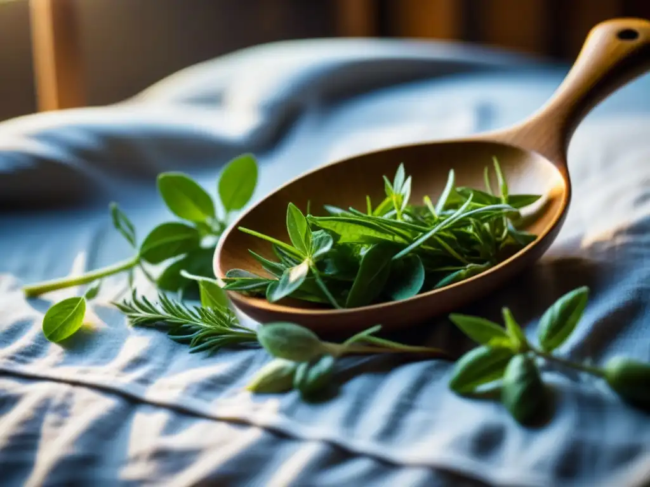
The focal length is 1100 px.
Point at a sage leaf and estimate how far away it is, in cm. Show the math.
Location: (523, 389)
Opposite edges: (518, 354), (527, 424)
Apparent size = sqrt((527 - 518)^2 + (424 - 354)^2) = 71 px
True size: about 1.7 cm
Distance from the camera = focal length * true size / apparent size = 1100 * 1.7 / 71 = 26.3 cm
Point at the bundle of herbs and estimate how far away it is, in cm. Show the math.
Location: (389, 246)
Opposite edges: (225, 282), (537, 199)
Apparent size = sqrt((537 - 225)^2 + (282 - 199)^2) = 323 px
True size: about 9.1 cm
Distance from the camera = focal length * true size / apparent size = 1100 * 9.1 / 323 = 31.0 cm
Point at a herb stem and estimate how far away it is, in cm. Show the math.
Location: (80, 278)
Opposite edges: (25, 293), (138, 262)
Apparent size = sqrt((138 - 25)^2 + (293 - 262)^2) = 117 px
True size: about 3.9 cm
Distance from the camera = focal length * true size / apparent size = 1100 * 3.9 / 117 = 36.7 cm
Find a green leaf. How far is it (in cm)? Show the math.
Location: (355, 230)
Opposite edges: (308, 219), (404, 240)
Apparent size = sqrt((404 - 308)^2 + (240 - 219)^2) = 98 px
True size: about 2.7 cm
Distance from the camera = focal length * true size / apparent size = 1100 * 2.7 / 98 = 30.3 cm
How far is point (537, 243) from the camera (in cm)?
32.0
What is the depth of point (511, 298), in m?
0.33
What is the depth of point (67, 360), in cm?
31.4
